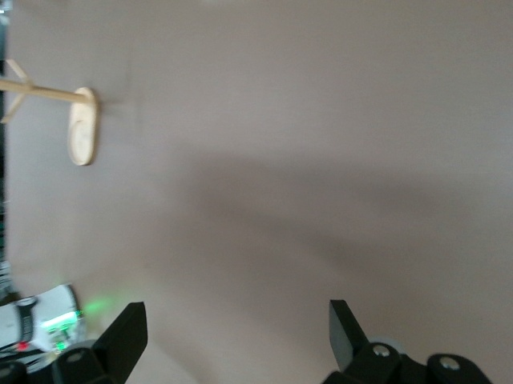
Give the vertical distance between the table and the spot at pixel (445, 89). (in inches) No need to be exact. 0 inches
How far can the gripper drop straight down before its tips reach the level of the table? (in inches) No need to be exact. 12 inches
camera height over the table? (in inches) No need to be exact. 16 inches
